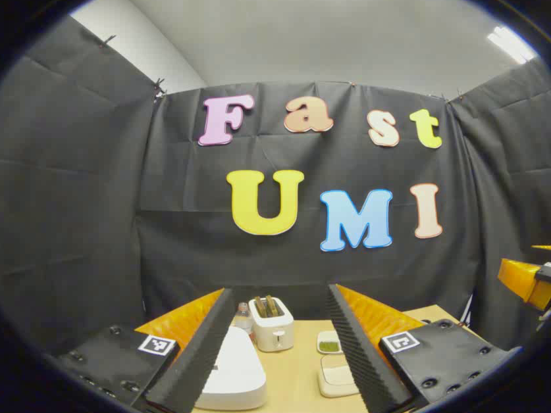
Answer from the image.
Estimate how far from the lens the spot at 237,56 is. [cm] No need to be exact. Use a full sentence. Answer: Measured from the camera, the spot at 237,56 is 204 cm away.
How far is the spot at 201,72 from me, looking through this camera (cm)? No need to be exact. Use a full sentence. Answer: Relative to the camera, the spot at 201,72 sits at a depth of 233 cm.
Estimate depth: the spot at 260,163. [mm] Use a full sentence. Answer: The distance from the camera to the spot at 260,163 is 1027 mm.
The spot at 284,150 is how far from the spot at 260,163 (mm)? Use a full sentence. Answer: Between the spot at 260,163 and the spot at 284,150, the distance is 143 mm.
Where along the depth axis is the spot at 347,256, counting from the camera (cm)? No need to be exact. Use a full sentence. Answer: The spot at 347,256 sits 95 cm from the camera.
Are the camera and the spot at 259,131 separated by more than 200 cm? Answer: no
